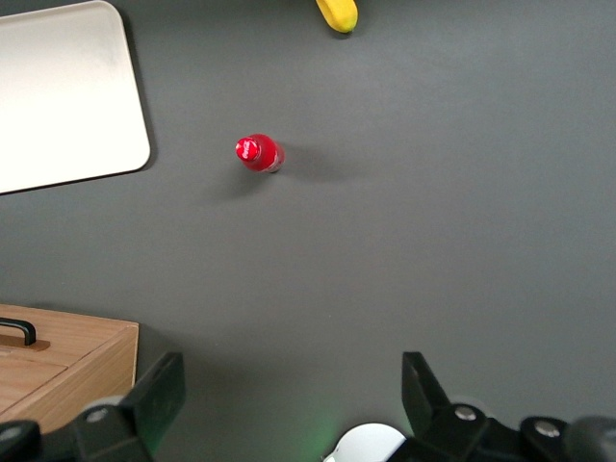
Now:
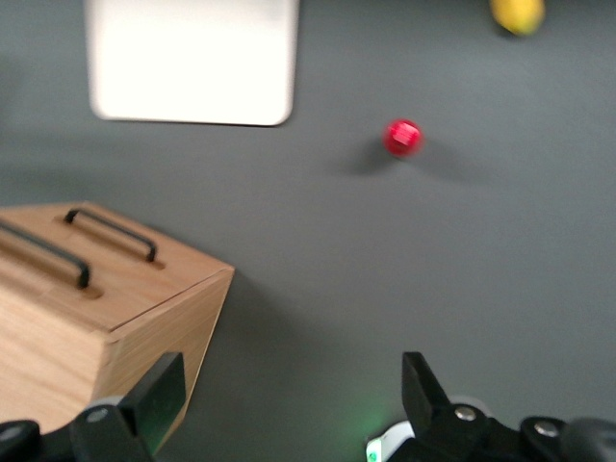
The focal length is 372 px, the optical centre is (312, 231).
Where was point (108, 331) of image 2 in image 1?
out of view
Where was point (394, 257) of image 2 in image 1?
[295, 269]
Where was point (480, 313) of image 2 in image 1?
[392, 301]
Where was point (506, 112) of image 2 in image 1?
[359, 105]
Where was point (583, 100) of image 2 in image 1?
[423, 79]
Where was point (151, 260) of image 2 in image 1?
[30, 343]
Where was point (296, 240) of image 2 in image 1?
[194, 278]
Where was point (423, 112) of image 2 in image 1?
[282, 122]
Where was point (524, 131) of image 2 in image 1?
[380, 119]
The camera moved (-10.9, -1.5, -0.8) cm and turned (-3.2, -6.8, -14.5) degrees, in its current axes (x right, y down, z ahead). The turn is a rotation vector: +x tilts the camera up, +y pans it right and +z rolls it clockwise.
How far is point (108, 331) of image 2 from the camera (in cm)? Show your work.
Same point in image 1: out of view, so can't triangulate
Depth ≈ 39.2 cm
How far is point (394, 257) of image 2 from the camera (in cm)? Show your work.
Same point in image 1: (295, 269)
Lens distortion: small
Corrected for the turn = (295, 269) rotated by (3.2, 6.8, 14.5) degrees = (332, 248)
Disparity in x = 332 - 394 = -62 px
Pixels from centre = 332 - 312 = 20 px
Depth = (focal length · move right - pixels from centre · move ahead) / disparity = (372 · (-10.9) - 20 · (-0.8)) / (-62) = (-4054.8 - (-16)) / (-62) = -4038.8 / (-62) = 65.1 cm
